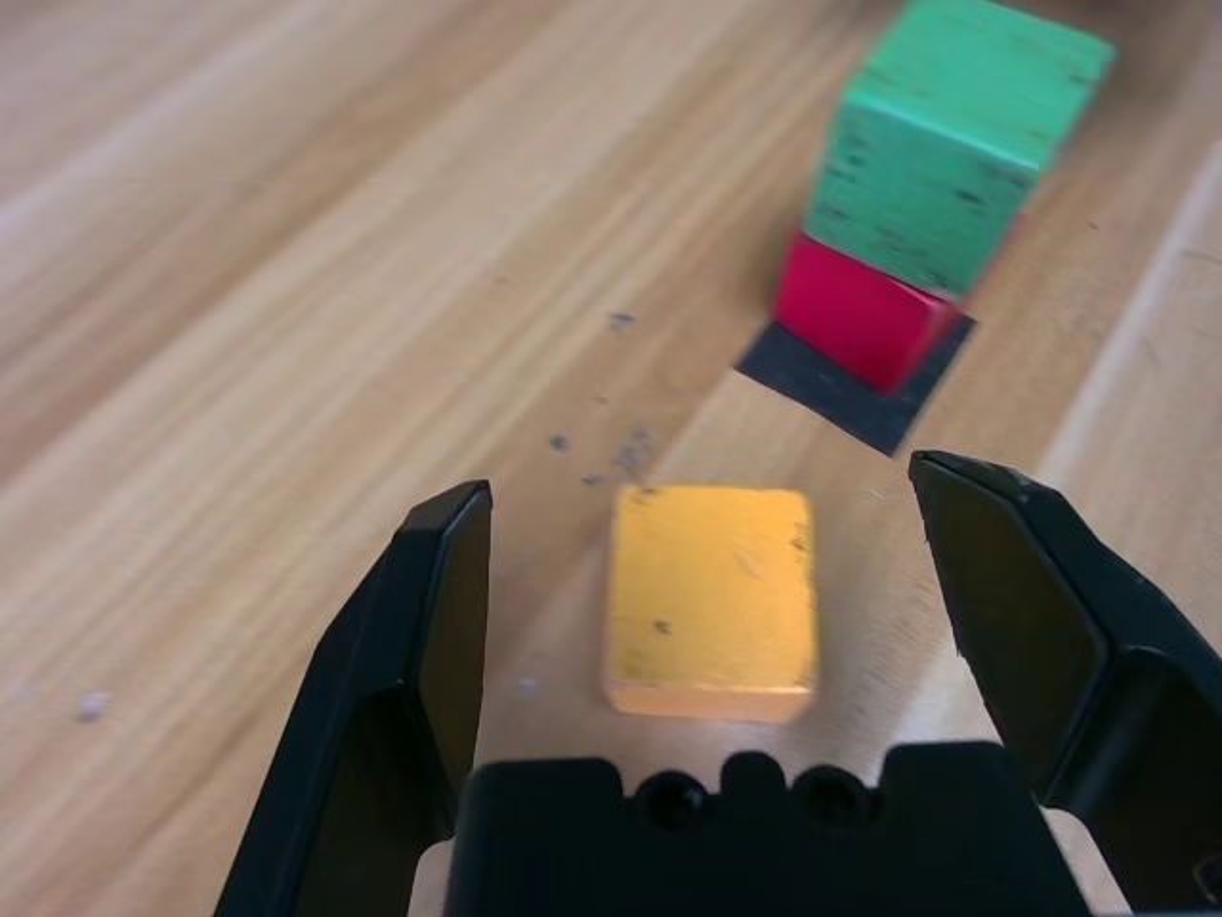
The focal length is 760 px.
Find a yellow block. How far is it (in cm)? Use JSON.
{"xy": [711, 606], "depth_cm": 13.9}
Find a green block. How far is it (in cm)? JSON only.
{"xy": [961, 106], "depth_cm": 13.8}
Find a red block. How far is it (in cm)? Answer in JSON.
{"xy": [871, 323], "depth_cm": 18.3}
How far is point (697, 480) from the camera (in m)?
0.192
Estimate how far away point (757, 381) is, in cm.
20.5
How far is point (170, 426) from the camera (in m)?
0.203
